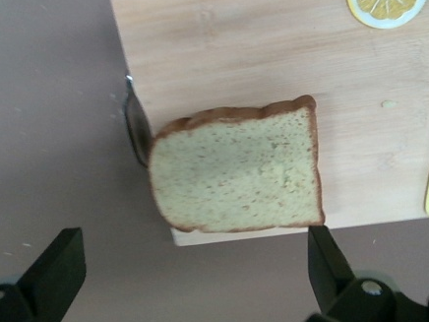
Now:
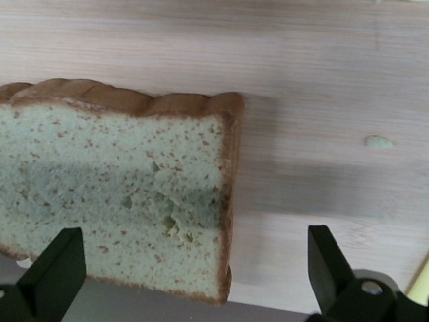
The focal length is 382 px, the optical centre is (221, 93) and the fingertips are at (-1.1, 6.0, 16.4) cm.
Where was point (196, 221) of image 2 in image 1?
[300, 172]
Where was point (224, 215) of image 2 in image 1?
[316, 164]
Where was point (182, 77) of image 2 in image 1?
[275, 93]
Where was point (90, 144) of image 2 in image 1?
[234, 141]
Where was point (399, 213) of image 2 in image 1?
[409, 142]
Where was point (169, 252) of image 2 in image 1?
[287, 198]
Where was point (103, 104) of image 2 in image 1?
[241, 116]
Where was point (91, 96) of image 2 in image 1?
[232, 114]
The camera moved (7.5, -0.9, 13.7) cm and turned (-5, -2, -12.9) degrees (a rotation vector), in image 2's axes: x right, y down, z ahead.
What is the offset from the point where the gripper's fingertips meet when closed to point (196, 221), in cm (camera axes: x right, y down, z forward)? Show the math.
In image 1: (300, 172)
Lens distortion: small
Without the rotation = (300, 172) rotated by (5, 2, 12.9) degrees = (297, 155)
Parallax in x = 297 - 196 = 101 px
Pixels from centre = 297 - 221 = 76 px
Depth = (focal length * move right - pixels from centre * move ahead) / parallax = (382 * 7.5 - 76 * 13.7) / 101 = (2865 - 1041.2) / 101 = 1823.8 / 101 = 18.1 cm
Right of the camera = (x - centre x) * depth / focal length = (196 - 221) * 18.1 / 382 = -1.2 cm
Down from the camera = (y - centre y) * depth / focal length = (221 - 93) * 18.1 / 382 = 6.1 cm
From the fingertips = (right, down, depth) - fingertips = (-1.2, 6.1, 18.1) - (-1.1, 6.0, 16.4) = (-0.1, 0.1, 1.7) cm
Would the fingertips close on that exact spot? no
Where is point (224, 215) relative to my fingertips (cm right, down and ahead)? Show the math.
In image 1: (316, 164)
Lens distortion: small
Without the rotation = (316, 164) rotated by (5, 2, 12.9) degrees = (314, 151)
Parallax in x = 314 - 224 = 90 px
Pixels from centre = 314 - 221 = 93 px
Depth = (focal length * move right - pixels from centre * move ahead) / parallax = (382 * 7.5 - 93 * 13.7) / 90 = (2865 - 1274.1) / 90 = 1590.9 / 90 = 17.7 cm
Right of the camera = (x - centre x) * depth / focal length = (224 - 221) * 17.7 / 382 = 0.1 cm
Down from the camera = (y - centre y) * depth / focal length = (215 - 93) * 17.7 / 382 = 5.7 cm
From the fingertips = (right, down, depth) - fingertips = (0.1, 5.7, 17.7) - (-1.1, 6.0, 16.4) = (1.2, -0.3, 1.3) cm
Would the fingertips close on that exact spot? maybe
